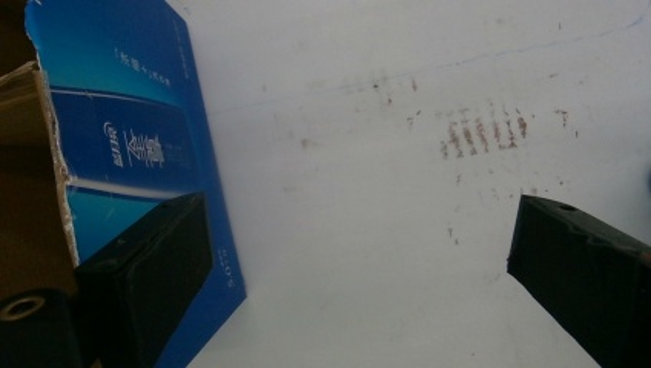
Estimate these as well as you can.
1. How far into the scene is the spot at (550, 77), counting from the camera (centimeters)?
Approximately 27.0 centimetres
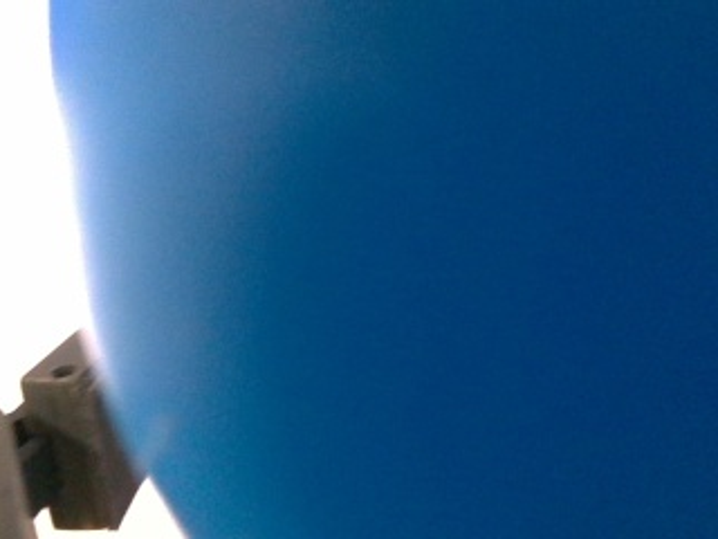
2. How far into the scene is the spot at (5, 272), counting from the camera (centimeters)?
Approximately 19.4 centimetres
